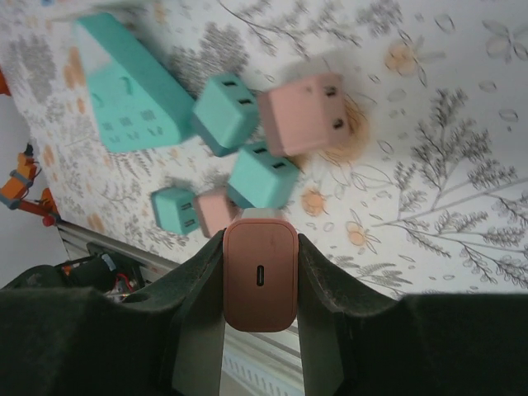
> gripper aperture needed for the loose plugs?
4.8 centimeters
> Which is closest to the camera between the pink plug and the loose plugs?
the pink plug
